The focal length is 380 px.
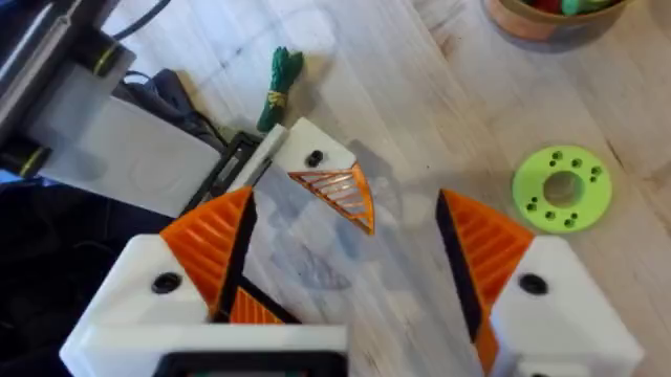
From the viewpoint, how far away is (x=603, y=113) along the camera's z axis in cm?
38.7

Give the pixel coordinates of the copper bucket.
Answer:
[553,19]

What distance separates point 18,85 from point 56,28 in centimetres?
3.0

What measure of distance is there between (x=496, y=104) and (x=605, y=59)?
11.0cm

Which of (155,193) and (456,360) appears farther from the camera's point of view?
(456,360)

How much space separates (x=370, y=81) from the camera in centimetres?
43.8

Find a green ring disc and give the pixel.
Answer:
[562, 189]

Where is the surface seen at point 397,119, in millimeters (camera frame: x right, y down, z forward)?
(65, -71, 434)

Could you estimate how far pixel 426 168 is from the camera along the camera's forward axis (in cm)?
43.0

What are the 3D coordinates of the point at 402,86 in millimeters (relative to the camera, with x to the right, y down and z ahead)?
(70, -109, 431)

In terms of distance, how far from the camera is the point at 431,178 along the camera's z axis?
42.9 cm

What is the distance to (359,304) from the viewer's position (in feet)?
1.493

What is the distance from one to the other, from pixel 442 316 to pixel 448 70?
275 mm

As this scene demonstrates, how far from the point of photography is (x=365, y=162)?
445 millimetres

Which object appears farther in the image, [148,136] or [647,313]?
[647,313]

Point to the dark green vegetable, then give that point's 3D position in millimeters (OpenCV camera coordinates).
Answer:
[279,78], at (-69, -120, 438)

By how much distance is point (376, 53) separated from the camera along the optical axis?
43.5cm

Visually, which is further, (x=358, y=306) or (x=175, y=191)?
(x=358, y=306)

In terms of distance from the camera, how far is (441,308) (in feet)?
1.422

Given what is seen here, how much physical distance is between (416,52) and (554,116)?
0.159 m
